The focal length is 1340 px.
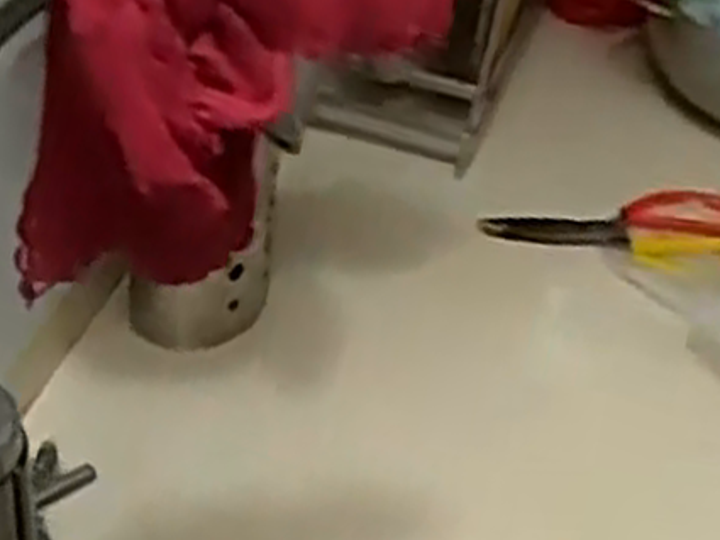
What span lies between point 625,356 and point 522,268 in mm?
93

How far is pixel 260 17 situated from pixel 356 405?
496 millimetres

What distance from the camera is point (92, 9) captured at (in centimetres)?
37.2

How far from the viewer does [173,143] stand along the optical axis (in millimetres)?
397

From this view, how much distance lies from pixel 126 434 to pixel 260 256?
151mm

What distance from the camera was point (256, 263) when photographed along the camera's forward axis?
0.842 meters

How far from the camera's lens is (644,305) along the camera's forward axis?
93.6 cm

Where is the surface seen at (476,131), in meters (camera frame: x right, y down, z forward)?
(0.085, -0.101, 1.008)

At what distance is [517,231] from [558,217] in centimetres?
6.3

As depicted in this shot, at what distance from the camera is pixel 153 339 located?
2.753 ft

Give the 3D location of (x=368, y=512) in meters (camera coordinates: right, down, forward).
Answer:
(0.005, 0.144, 0.793)

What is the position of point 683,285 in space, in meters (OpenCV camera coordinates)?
(0.219, 0.011, 0.940)

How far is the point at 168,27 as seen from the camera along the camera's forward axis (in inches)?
15.15

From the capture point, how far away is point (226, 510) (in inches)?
29.52

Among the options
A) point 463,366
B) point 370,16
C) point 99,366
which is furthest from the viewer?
point 463,366

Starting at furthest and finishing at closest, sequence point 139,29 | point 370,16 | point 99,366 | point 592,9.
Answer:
point 592,9 → point 99,366 → point 370,16 → point 139,29

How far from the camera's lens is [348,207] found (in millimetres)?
945

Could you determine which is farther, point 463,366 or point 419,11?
point 463,366

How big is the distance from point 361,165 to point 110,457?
348 mm

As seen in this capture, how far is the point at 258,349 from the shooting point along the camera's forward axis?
86.4 centimetres

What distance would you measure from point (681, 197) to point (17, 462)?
0.655 meters

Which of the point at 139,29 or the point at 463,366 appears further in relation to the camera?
the point at 463,366

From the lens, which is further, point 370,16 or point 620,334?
point 620,334
